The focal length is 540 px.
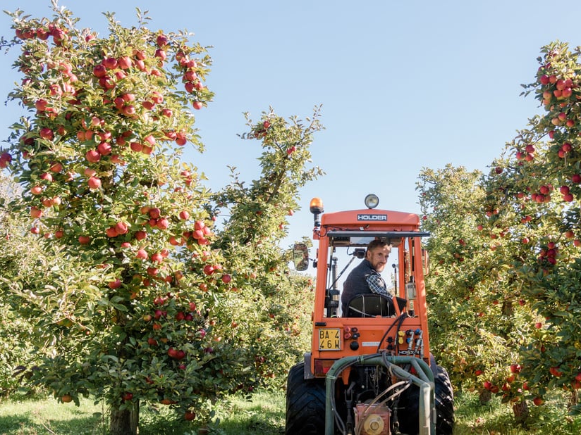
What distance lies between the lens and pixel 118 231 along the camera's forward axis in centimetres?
523

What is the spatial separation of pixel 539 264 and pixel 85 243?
4.66 meters

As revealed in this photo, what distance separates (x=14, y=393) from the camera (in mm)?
15003

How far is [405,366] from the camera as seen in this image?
5135 millimetres

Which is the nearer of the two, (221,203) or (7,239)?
(221,203)

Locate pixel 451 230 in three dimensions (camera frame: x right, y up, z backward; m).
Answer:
(3.10, -0.25, -10.12)

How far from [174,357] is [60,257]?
1609 millimetres

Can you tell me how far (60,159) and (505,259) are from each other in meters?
5.48

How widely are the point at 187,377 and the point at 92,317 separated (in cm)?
114

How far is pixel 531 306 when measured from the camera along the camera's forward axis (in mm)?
5570

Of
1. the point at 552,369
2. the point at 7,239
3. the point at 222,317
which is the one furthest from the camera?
the point at 7,239

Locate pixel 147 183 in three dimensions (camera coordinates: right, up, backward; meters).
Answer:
(-1.41, 0.34, -5.74)

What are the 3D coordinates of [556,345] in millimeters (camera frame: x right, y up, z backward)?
(2720, -1315, -5249)

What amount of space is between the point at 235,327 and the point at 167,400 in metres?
1.42

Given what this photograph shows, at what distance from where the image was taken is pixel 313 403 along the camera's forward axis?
17.4 ft

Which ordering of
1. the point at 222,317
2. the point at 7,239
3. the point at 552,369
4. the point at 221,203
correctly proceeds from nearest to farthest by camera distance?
the point at 552,369, the point at 222,317, the point at 221,203, the point at 7,239

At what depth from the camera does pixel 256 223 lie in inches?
316

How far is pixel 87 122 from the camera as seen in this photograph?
5.20m

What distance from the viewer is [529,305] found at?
251 inches

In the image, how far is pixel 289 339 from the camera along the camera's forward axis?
26.1ft

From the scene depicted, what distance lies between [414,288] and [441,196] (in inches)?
456

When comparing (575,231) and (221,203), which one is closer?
(575,231)
